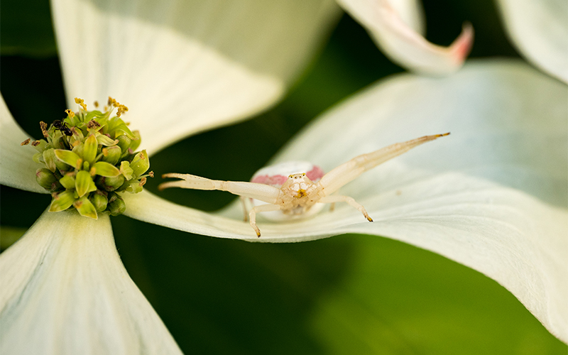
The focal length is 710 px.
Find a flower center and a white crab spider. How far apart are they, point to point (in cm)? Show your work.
Flower center: pixel (90, 160), depth ≈ 5.4 cm
White crab spider: pixel (299, 184), depth ≈ 5.7 cm
Offset in the image plane ≈ 1.6 cm
Depth offset = 5.7 − 5.4 = 0.3 cm
Straight-line distance = √(offset in the image plane² + depth offset²) = √(1.6² + 0.3²) = 1.6 cm
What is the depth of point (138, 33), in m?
0.07
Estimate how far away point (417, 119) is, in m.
0.07
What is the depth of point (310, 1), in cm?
7.5
